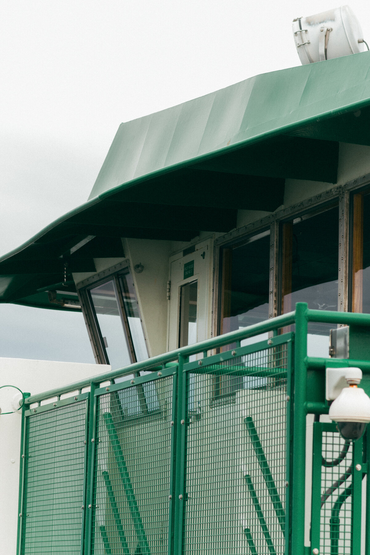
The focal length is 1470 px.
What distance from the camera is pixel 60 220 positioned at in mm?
16078

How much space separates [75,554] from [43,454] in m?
1.90

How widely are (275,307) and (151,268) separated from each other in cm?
485

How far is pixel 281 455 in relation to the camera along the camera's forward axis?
23.7 ft

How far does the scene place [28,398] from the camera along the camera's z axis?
48.1 ft

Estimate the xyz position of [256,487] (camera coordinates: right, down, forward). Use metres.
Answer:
(0.38, 1.12, 7.86)

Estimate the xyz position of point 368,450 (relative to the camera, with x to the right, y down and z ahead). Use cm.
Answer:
(89, 84, 712)

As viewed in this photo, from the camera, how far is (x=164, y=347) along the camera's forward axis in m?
19.4

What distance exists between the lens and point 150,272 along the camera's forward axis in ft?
63.9

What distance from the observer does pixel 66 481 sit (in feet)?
41.0

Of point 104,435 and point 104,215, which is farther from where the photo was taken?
point 104,215

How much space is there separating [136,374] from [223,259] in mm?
4767

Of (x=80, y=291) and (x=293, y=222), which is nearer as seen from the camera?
(x=293, y=222)

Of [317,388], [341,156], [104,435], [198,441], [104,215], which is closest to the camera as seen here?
[317,388]

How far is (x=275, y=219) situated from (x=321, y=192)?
1316 millimetres

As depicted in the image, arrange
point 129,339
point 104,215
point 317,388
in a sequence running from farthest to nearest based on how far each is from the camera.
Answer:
point 129,339
point 104,215
point 317,388

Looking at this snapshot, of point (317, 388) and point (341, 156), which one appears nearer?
point (317, 388)

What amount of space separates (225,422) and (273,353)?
854mm

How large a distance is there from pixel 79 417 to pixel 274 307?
3.29 meters

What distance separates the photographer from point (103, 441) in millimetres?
11305

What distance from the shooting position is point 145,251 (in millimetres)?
19531

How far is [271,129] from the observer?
1085 cm

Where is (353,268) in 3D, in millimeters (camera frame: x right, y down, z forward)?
(1481, -77, 12937)
